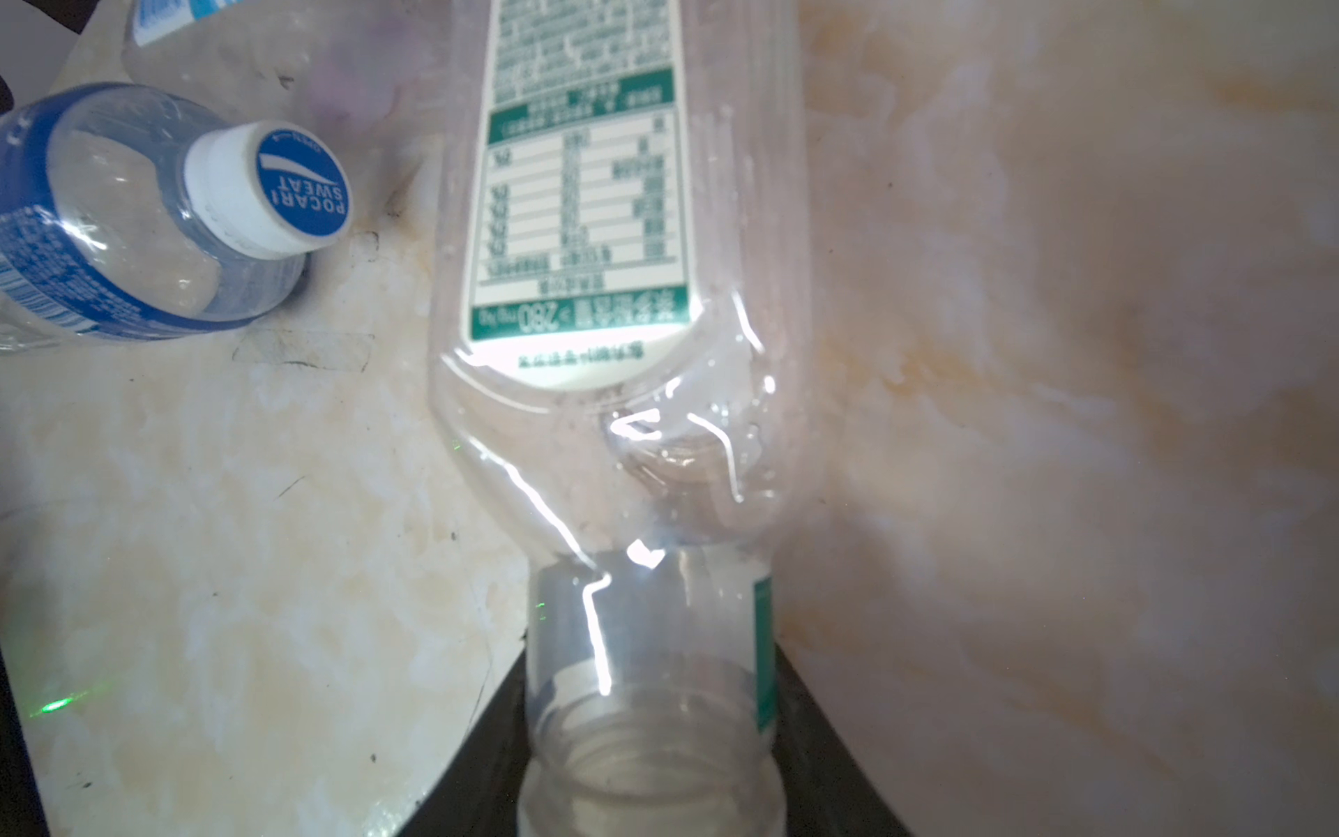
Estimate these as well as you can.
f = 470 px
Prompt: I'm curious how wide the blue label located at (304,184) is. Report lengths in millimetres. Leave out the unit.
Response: 21

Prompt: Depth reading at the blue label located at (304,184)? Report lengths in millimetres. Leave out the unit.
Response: 127

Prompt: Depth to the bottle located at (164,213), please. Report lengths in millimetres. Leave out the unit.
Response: 126

